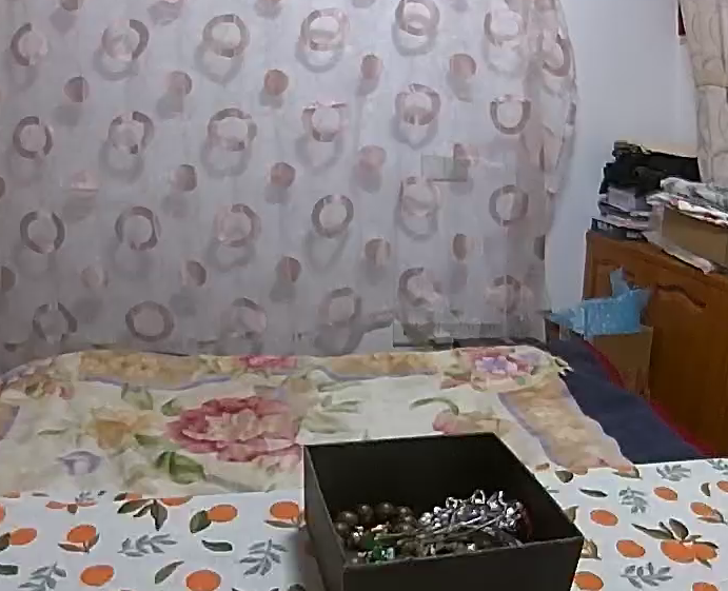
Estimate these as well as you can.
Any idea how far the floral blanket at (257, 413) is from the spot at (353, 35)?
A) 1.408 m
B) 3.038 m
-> A
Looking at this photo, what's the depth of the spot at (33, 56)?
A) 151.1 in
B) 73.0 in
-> B
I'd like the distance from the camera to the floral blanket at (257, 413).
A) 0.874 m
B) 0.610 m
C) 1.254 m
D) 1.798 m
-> C
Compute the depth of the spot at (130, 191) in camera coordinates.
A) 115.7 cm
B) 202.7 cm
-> B
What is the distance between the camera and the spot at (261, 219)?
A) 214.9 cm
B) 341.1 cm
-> A
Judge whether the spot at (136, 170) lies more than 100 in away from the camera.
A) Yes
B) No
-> B
